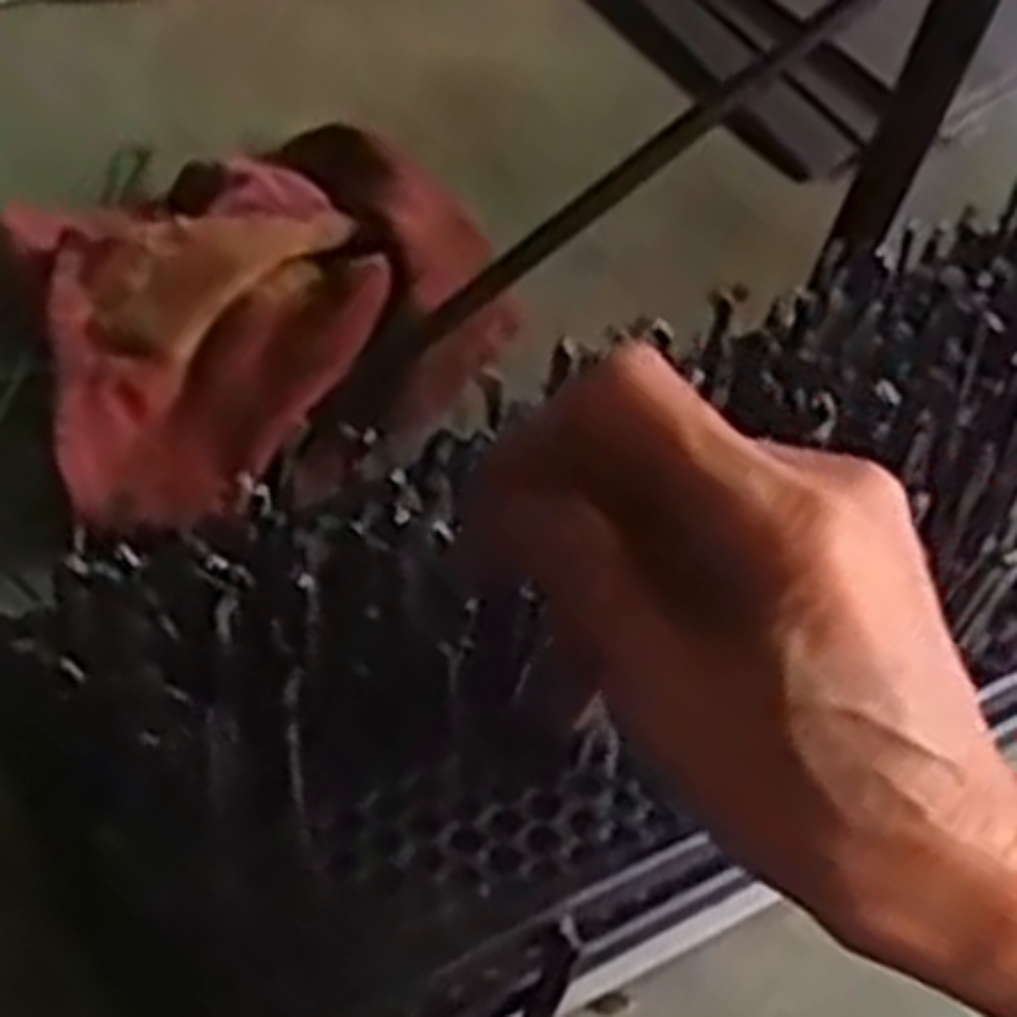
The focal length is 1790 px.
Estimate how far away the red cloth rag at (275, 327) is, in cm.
64.7
